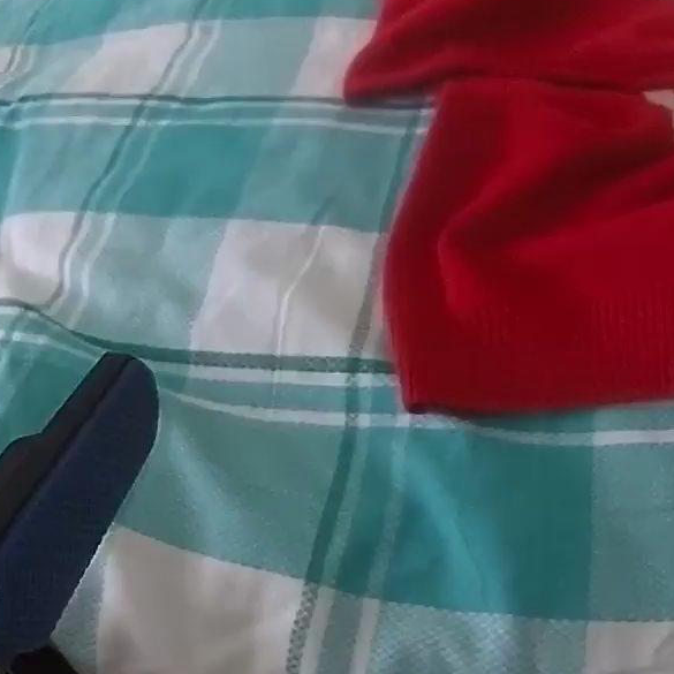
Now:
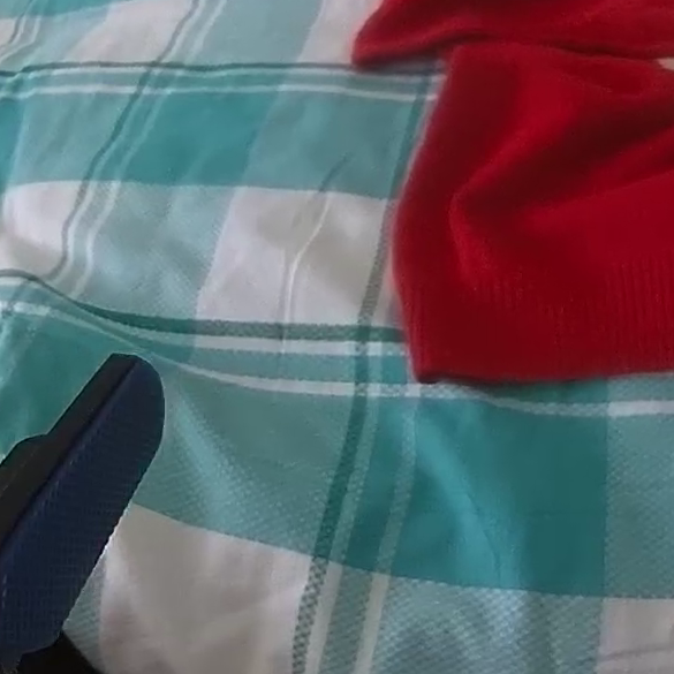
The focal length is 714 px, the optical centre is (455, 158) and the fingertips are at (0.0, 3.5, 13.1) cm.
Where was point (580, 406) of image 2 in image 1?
[566, 435]
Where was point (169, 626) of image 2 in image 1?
[166, 649]
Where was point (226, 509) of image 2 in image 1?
[220, 535]
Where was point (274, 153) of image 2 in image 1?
[267, 187]
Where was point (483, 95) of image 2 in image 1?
[471, 129]
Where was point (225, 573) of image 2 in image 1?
[220, 597]
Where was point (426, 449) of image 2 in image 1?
[415, 478]
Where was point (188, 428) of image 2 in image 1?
[183, 455]
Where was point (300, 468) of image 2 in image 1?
[292, 495]
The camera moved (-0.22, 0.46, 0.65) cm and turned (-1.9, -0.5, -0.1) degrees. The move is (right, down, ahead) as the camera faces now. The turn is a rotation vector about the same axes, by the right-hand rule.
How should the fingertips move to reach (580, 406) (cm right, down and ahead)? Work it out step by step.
Same point in image 1: (566, 435)
Lens distortion: too large to triangulate
Depth by eye ≈ 24.7 cm
Right of the camera ≈ 4.6 cm
Down from the camera ≈ 9.1 cm
Offset = (right, down, depth) − fingertips = (4.6, 9.1, 24.7) − (0.0, 3.5, 13.1) = (4.6, 5.6, 11.6) cm
Would the fingertips close on that exact spot? no
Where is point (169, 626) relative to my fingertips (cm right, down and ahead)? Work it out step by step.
Same point in image 1: (166, 649)
Lens distortion: too large to triangulate
Depth by eye ≈ 19.3 cm
Right of the camera ≈ -9.9 cm
Down from the camera ≈ 16.2 cm
Offset = (right, down, depth) − fingertips = (-9.9, 16.2, 19.3) − (0.0, 3.5, 13.1) = (-9.9, 12.7, 6.2) cm
Would the fingertips close on that exact spot? no
